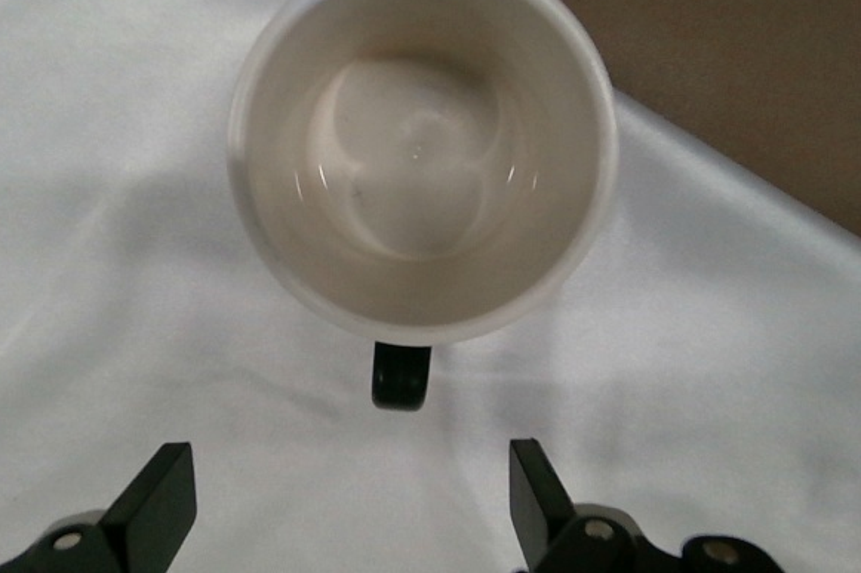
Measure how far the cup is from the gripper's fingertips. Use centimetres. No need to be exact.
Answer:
12 cm
